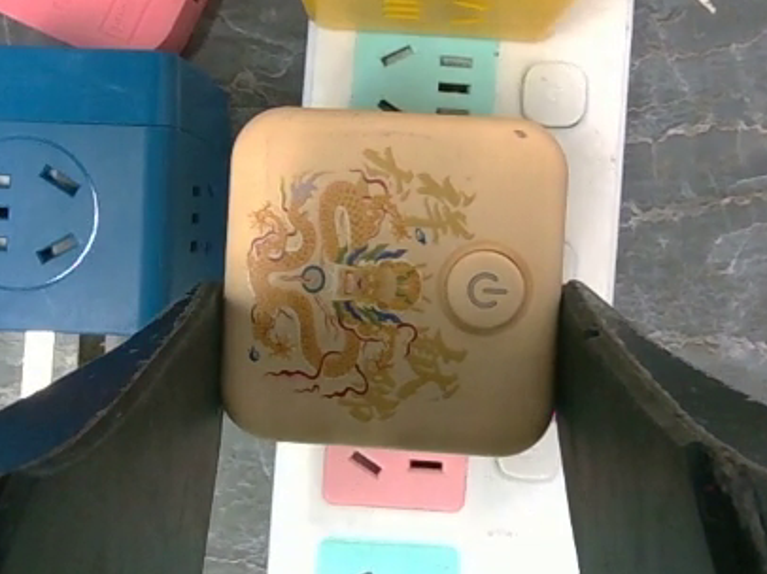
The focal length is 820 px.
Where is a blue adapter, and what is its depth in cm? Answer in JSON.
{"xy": [61, 146], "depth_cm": 16.4}
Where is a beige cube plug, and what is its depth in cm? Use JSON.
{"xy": [395, 214], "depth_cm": 13.2}
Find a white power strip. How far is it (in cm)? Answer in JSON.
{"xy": [562, 76], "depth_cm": 19.7}
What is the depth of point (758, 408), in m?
0.090
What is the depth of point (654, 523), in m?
0.089
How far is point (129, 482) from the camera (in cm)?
9.2
